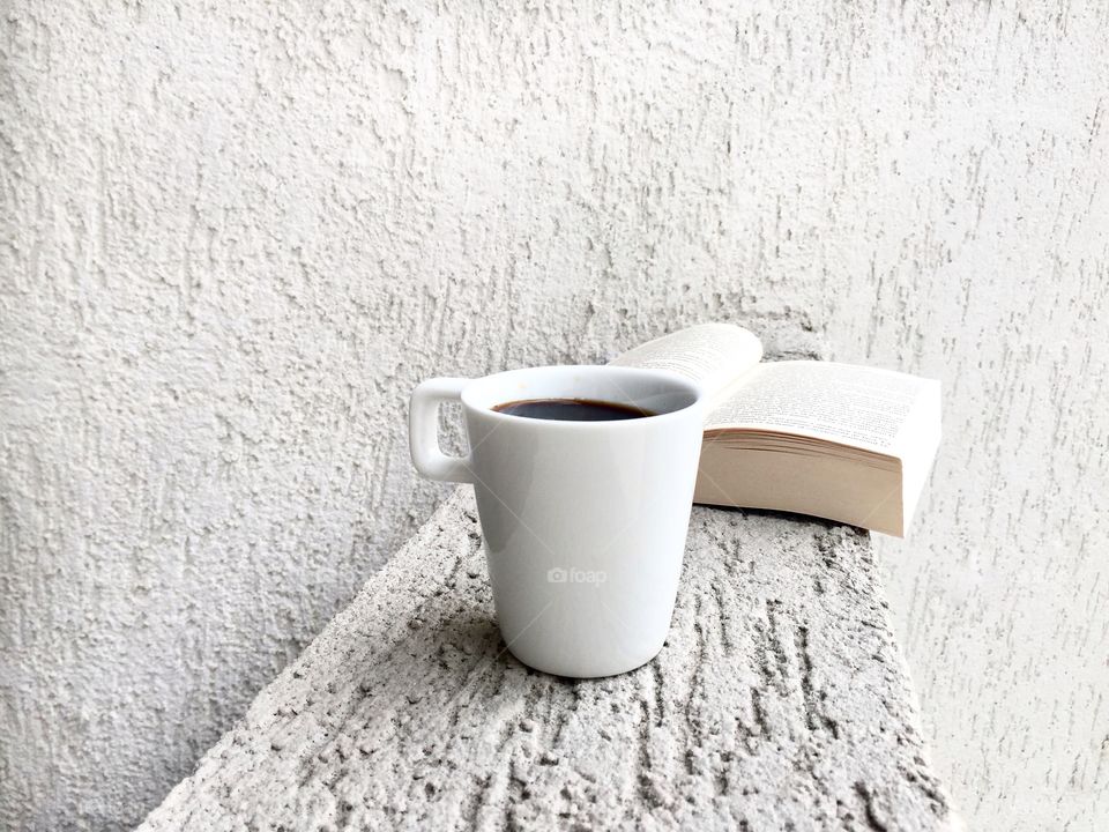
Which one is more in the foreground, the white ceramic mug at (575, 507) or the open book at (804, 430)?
The white ceramic mug is in front.
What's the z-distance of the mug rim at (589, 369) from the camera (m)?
Around 0.416 meters.
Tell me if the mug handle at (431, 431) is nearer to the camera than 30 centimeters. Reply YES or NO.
NO
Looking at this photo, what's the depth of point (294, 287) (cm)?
About 60.2 centimeters from the camera.
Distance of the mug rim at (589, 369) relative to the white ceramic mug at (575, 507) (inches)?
Best guess: 2.6 inches.
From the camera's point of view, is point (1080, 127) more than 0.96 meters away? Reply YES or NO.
NO
